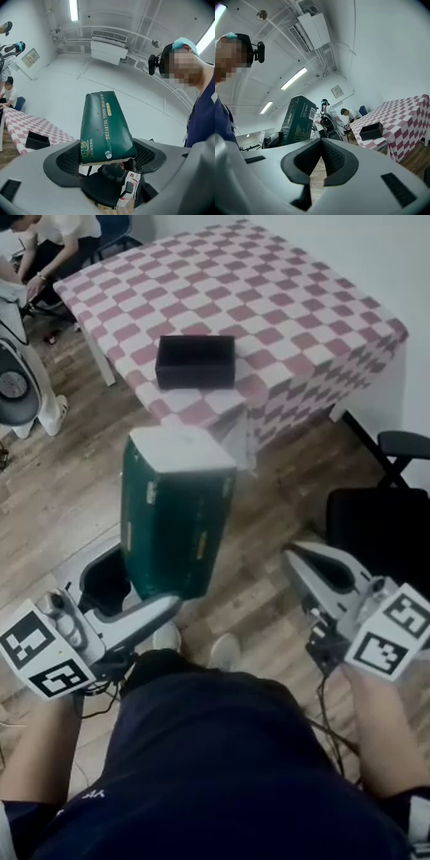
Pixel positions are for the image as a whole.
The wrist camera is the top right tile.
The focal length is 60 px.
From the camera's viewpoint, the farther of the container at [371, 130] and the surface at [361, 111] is the surface at [361, 111].
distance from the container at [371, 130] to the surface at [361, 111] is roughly two hundred three centimetres
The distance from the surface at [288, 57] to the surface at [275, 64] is fifty-three centimetres.
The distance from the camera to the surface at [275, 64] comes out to one hundred sixty-eight centimetres.
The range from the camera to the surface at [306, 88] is three hundred fifty-two centimetres.
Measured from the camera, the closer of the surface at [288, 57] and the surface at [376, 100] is the surface at [376, 100].
